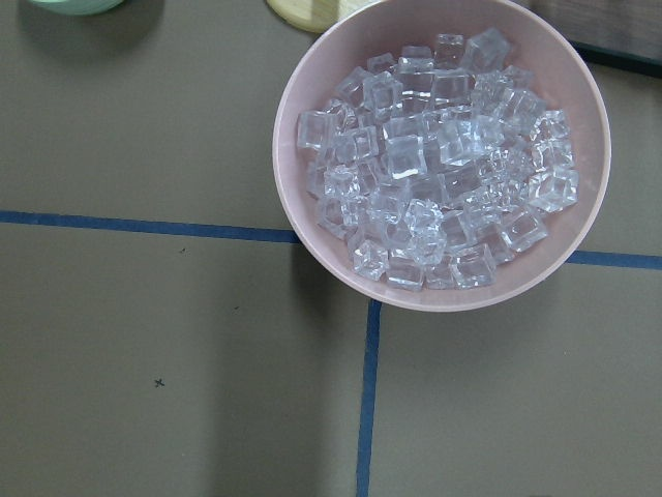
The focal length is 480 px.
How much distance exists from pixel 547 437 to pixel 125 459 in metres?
0.33

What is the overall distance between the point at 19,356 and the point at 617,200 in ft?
1.64

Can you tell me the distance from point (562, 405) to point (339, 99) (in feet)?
0.93

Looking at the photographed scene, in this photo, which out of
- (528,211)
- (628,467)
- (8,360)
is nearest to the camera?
(528,211)

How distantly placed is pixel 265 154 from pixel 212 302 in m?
0.13

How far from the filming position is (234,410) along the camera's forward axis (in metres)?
0.38

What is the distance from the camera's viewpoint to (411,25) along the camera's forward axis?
326 millimetres

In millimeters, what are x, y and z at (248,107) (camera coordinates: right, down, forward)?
(-71, -118, 404)

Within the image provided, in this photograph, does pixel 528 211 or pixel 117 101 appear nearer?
pixel 528 211

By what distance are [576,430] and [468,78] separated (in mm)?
272

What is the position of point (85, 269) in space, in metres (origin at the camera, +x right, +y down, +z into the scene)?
(-0.206, 0.019, 0.399)

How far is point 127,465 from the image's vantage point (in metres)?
0.38

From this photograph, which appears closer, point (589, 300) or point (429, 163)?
point (429, 163)

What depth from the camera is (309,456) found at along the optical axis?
0.37m

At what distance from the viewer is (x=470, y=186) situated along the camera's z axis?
1.058ft

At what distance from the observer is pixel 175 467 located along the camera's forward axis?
377mm

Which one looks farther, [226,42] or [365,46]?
[226,42]

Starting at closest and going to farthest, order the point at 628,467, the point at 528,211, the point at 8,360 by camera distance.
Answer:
the point at 528,211 → the point at 628,467 → the point at 8,360

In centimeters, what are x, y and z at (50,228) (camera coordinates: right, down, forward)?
(-23.9, -1.6, 40.4)

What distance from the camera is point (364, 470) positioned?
1.205 feet

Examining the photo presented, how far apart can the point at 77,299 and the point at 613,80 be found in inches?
18.70

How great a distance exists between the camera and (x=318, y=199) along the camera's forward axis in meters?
0.34

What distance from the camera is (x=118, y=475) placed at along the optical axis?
0.38 metres
